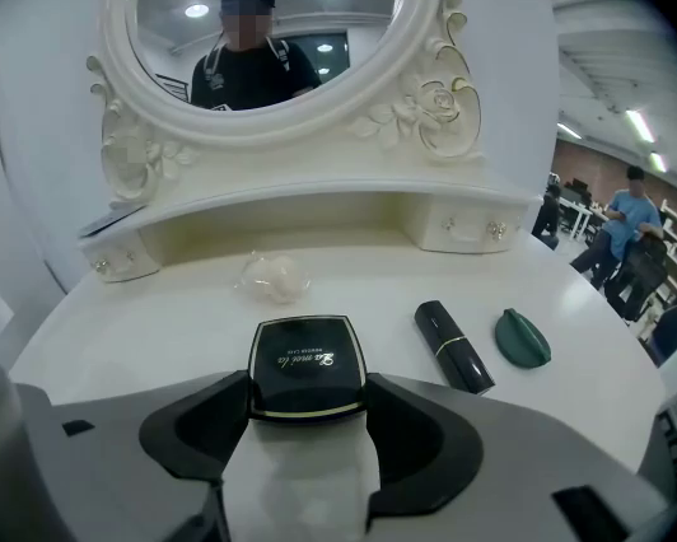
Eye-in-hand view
Q1. Would the pale sponge at [270, 276] be farther from the viewpoint than the black square compact at [308, 365]?
Options: No | Yes
A1. Yes

Q2. How far into the scene is the black lipstick at [453, 345], counting from the camera?
Options: 0.113 metres | 0.054 metres
A2. 0.113 metres

Q3. Estimate depth: pixel [232, 225].
Options: 0.029 metres | 0.063 metres | 0.135 metres | 0.293 metres
A3. 0.293 metres

Q4. In this picture, how far from the camera is pixel [292, 313]?
Options: 0.162 metres | 0.104 metres | 0.043 metres | 0.067 metres
A4. 0.162 metres

